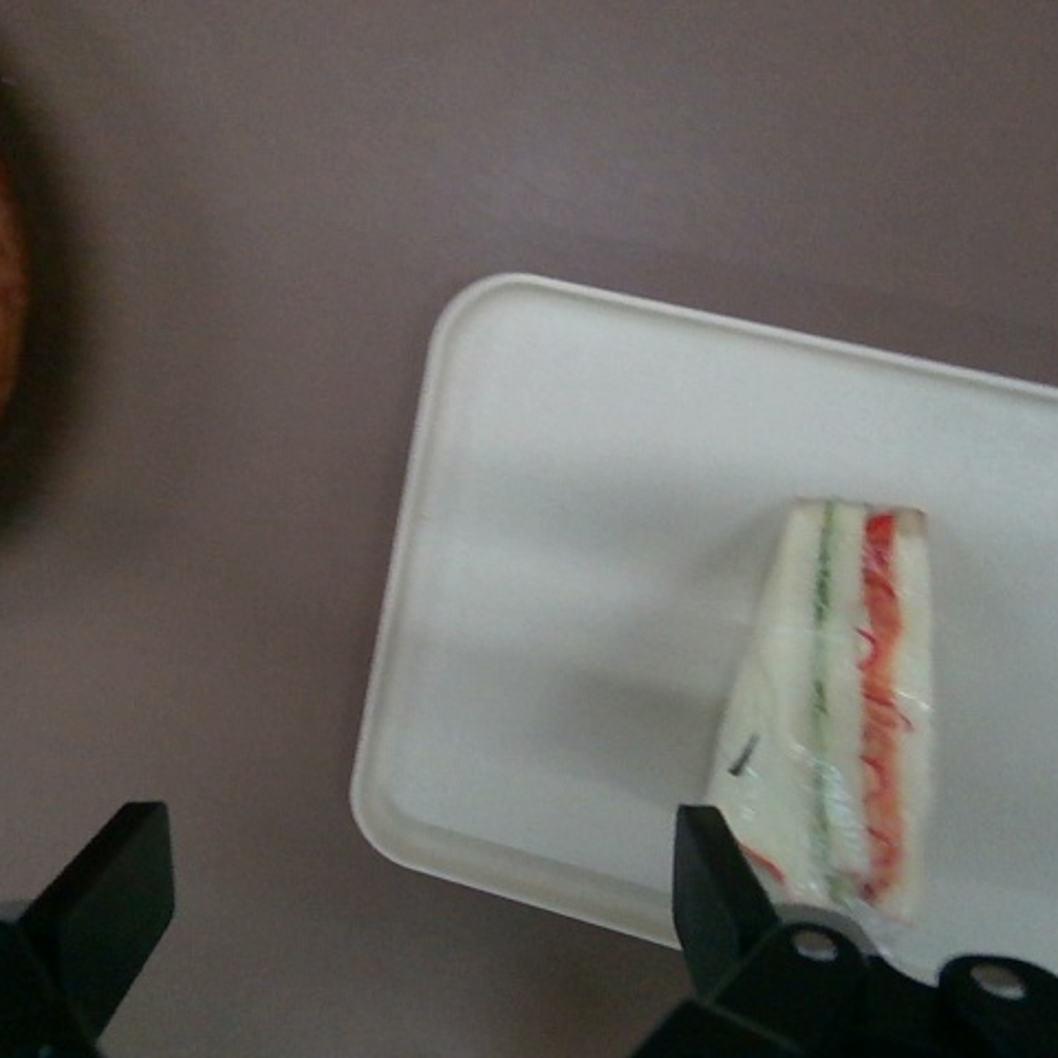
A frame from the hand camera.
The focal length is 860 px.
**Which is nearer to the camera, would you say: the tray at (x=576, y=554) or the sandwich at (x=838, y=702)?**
The sandwich.

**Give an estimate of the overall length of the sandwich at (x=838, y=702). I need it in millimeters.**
Roughly 138 millimeters.

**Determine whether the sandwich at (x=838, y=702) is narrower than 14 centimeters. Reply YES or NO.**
YES.

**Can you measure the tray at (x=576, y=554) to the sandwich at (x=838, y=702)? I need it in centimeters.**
Roughly 11.5 centimeters.

